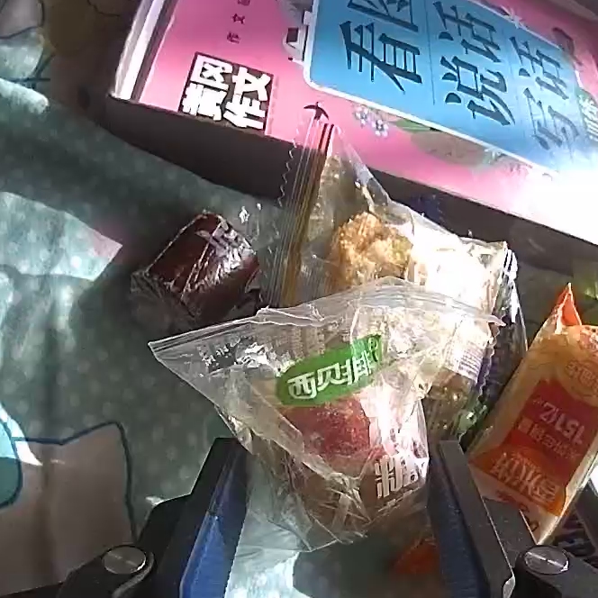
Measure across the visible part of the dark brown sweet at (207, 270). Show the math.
Real size ≈ 3.6 cm
Opposite edges: (145, 327), (244, 238)
Size in pixels = sqrt((244 - 145)^2 + (327 - 238)^2) = 133 px
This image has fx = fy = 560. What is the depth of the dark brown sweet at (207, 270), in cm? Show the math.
Depth = focal length * real size / size in pixels = 560 * 3.6 / 133 = 15.2 cm
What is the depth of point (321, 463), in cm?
10.2
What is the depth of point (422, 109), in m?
0.223
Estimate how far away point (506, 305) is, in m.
0.164
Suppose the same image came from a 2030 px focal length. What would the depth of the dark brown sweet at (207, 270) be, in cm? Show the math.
Depth = focal length * real size / size in pixels = 2030 * 3.6 / 133 = 54.9 cm
